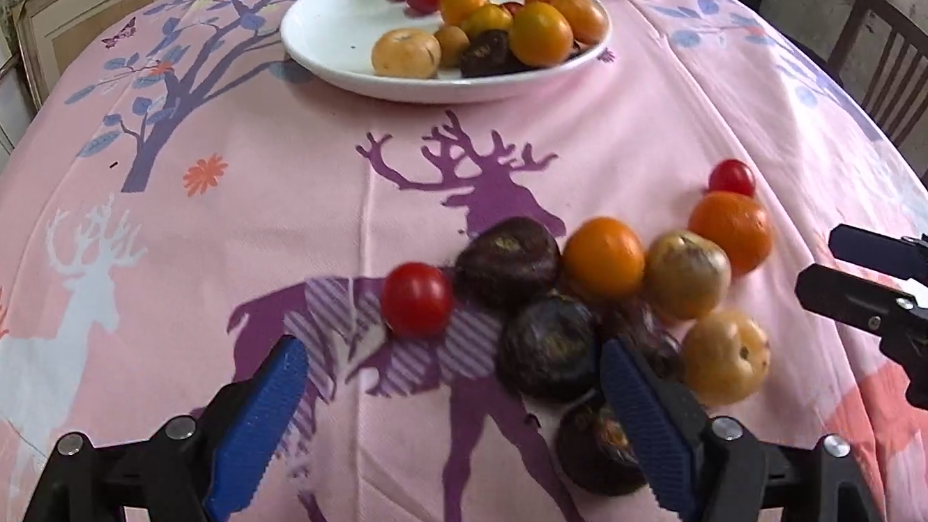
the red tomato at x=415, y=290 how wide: Close to 0.027 metres.
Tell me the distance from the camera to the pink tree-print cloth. Its depth is about 0.218 metres.
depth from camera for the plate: 0.319 metres, roughly.
